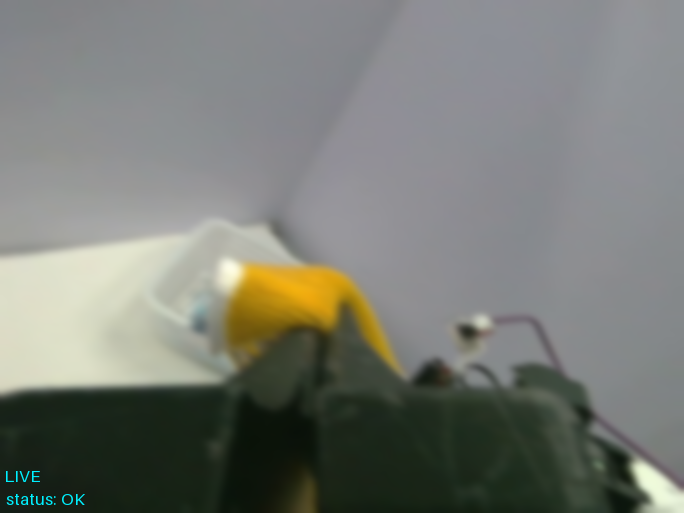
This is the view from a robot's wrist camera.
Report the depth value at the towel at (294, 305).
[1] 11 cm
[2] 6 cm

[1] 11 cm

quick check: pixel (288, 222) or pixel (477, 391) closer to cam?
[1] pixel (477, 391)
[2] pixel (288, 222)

[1] pixel (477, 391)

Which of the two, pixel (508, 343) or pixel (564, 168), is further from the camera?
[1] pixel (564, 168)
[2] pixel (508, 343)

[2] pixel (508, 343)

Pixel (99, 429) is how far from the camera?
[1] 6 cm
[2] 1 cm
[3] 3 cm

[3] 3 cm

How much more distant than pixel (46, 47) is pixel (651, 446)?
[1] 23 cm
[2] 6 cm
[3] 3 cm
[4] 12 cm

[1] 23 cm

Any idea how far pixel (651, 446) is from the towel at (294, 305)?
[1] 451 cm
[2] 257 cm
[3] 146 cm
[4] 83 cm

[4] 83 cm

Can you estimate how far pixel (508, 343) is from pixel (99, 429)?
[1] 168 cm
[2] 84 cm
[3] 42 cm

[2] 84 cm

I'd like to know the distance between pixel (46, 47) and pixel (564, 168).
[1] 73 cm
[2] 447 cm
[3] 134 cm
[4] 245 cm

[1] 73 cm

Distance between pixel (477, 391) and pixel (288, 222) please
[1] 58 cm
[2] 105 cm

[2] 105 cm

